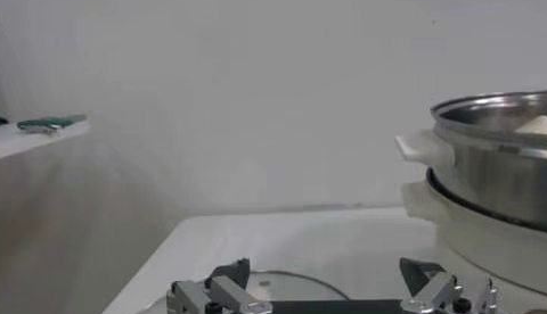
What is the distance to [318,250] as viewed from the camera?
0.557m

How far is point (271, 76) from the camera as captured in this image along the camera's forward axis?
0.665 meters

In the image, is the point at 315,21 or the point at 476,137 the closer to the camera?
the point at 476,137

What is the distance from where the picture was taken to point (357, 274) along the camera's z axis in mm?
485

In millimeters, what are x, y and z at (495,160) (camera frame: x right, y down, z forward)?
(173, 3, 277)

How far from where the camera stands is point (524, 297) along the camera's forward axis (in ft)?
0.912

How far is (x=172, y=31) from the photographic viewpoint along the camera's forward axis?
2.204 ft

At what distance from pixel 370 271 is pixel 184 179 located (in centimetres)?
40.9

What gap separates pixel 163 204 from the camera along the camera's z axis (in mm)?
760

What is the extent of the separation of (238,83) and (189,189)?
0.747ft

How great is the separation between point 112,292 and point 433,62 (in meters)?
0.800

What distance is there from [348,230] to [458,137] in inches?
13.24

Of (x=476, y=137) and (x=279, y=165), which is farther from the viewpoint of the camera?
(x=279, y=165)

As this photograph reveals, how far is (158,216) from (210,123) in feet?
0.734

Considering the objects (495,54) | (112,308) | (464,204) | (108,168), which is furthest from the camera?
(108,168)

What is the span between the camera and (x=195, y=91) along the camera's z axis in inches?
27.28

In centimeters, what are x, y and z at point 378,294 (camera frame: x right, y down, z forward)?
(12.9, 16.8, 44.1)

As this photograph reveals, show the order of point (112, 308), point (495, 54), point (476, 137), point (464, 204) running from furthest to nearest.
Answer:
point (495, 54), point (112, 308), point (464, 204), point (476, 137)

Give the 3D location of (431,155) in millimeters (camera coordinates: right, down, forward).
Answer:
(144, -2, 330)

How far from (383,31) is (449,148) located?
0.358 meters

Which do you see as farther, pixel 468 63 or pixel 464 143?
pixel 468 63

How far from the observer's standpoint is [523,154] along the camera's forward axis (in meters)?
0.255

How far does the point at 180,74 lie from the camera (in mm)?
689
